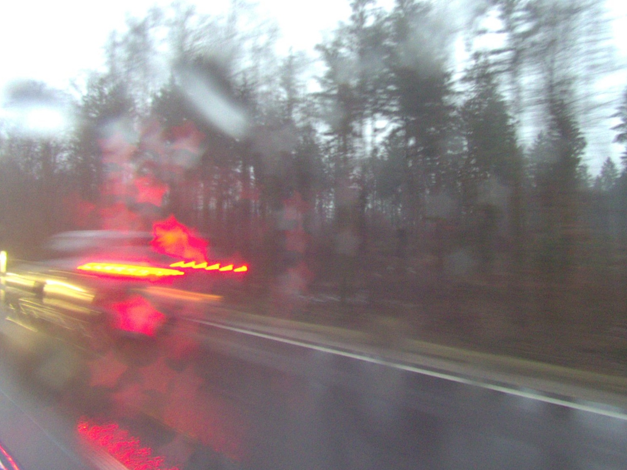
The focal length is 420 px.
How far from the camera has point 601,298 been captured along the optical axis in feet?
54.4

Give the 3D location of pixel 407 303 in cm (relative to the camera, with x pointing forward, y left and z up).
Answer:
(1125, -251, -179)

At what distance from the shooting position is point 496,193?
38.1ft

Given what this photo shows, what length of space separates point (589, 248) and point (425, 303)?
460 centimetres

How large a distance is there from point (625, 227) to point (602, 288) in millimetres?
3793

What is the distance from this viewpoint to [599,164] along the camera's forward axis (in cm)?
1383

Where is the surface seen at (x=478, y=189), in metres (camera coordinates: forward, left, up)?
(12.90, -5.11, 1.37)

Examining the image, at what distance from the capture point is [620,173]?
57.3 feet

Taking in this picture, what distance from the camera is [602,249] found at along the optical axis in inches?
535

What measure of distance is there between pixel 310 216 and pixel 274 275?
96.8 feet

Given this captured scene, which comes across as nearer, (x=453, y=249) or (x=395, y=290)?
(x=395, y=290)

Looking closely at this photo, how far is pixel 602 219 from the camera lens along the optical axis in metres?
13.7

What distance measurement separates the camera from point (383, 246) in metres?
22.9

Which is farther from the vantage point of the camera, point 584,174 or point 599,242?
point 599,242

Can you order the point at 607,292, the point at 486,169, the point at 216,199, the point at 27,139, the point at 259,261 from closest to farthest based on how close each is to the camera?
the point at 259,261 → the point at 486,169 → the point at 607,292 → the point at 216,199 → the point at 27,139

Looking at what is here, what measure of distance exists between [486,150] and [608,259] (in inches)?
239

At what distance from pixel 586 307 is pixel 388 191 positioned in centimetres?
1479

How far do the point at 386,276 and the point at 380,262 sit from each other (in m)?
0.44

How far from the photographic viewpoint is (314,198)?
34706 millimetres

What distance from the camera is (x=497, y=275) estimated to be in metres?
9.88

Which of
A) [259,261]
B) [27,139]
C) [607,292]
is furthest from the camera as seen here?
[27,139]

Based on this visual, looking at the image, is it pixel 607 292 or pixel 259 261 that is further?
pixel 607 292

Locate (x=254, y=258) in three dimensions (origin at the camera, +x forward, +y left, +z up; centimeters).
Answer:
(452, 63, -25)
